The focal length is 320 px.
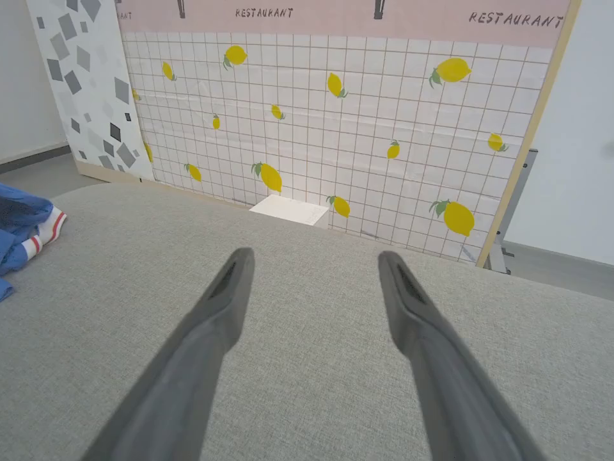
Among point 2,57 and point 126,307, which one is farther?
point 2,57

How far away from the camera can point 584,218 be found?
0.906 metres

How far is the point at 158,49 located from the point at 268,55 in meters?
0.423

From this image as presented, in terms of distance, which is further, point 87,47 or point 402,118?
point 87,47

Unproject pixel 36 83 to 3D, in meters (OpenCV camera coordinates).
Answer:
(-1.456, -0.792, 1.634)

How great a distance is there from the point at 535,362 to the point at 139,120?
1382 millimetres

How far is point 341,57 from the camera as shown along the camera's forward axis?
31.70 inches

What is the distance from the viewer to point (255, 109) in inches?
38.58

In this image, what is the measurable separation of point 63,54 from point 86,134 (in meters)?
0.328

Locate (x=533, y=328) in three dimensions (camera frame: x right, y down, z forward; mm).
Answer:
(233, 100, 321)

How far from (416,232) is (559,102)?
498mm

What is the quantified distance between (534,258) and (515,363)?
0.926 metres

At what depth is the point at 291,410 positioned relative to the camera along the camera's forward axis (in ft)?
0.775

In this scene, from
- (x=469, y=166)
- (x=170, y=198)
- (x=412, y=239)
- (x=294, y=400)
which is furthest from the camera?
(x=412, y=239)

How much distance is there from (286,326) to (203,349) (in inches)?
9.32

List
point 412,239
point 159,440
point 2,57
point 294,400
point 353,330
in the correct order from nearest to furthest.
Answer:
point 159,440, point 294,400, point 353,330, point 412,239, point 2,57

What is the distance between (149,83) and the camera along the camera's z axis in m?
1.106

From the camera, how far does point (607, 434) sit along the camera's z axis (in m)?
0.225

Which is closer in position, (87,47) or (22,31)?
(87,47)

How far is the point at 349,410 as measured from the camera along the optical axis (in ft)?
0.779

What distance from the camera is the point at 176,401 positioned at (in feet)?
0.209

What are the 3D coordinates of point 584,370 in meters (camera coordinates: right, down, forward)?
(0.250, 0.126, 0.276)

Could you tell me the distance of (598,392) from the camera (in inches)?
10.09
